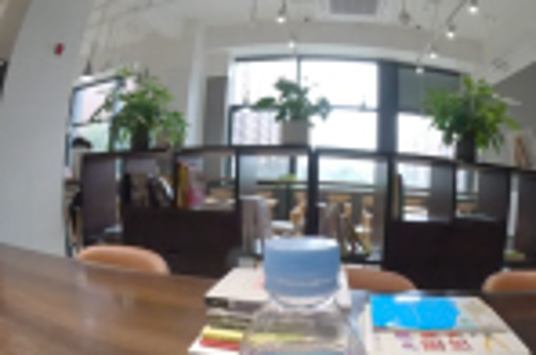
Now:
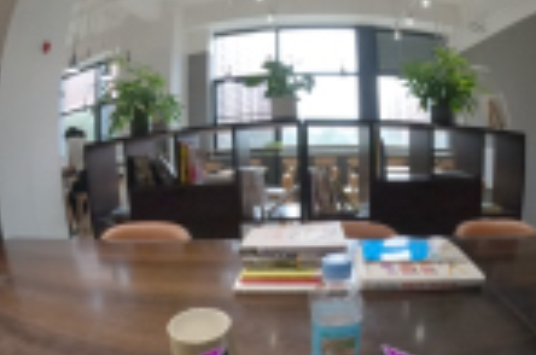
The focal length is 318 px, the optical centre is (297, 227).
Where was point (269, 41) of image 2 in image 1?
[291, 71]
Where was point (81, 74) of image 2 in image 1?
[97, 85]
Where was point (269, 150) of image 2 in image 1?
[282, 182]
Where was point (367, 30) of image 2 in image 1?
[389, 65]
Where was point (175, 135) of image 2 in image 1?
[175, 155]
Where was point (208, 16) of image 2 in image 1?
[229, 39]
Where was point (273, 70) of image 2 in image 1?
[285, 91]
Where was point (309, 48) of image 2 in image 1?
[330, 80]
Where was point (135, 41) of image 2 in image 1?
[155, 58]
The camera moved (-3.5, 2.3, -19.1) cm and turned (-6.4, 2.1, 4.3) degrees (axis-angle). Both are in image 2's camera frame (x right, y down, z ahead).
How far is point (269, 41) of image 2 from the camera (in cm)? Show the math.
In image 1: (291, 71)
Lens distortion: too large to triangulate
Depth ≈ 567.4 cm
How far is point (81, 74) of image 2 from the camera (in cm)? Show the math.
In image 1: (97, 85)
Lens distortion: too large to triangulate
Depth ≈ 535.7 cm
